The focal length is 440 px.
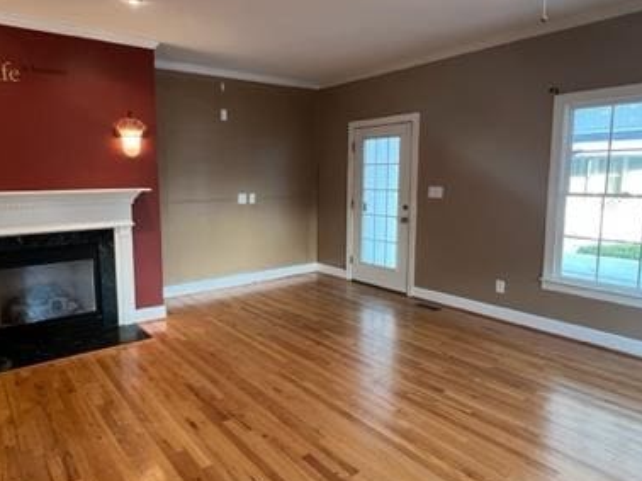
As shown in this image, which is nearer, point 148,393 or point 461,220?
point 148,393

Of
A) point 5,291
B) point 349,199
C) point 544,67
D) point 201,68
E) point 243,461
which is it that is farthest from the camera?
point 349,199

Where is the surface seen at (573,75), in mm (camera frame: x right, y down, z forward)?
(2008, -1352, 3877)

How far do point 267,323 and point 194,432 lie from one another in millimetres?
1830

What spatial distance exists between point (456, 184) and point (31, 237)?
4.02 metres

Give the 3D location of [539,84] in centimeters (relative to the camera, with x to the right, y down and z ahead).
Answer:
(184, -136, 408)

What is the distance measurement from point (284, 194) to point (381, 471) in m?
4.23

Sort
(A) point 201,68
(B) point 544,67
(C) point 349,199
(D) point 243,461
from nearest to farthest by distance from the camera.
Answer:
(D) point 243,461 → (B) point 544,67 → (A) point 201,68 → (C) point 349,199

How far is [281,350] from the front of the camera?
11.7 ft

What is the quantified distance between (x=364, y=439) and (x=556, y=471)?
889 mm

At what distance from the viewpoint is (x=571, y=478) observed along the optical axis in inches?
88.1

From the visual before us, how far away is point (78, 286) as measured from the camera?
12.3ft

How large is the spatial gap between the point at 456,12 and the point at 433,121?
4.65 ft

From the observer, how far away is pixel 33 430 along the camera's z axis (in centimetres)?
229

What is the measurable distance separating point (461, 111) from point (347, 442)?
3484 mm

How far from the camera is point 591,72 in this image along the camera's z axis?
3778 millimetres

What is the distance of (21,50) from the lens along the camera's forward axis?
318cm

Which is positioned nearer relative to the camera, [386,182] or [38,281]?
[38,281]

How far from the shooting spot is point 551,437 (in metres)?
2.56

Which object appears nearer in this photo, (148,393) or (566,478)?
(566,478)

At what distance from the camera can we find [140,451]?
220 cm

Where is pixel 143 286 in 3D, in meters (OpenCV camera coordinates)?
(-1.75, 0.44, 4.12)

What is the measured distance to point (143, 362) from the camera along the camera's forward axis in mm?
3240
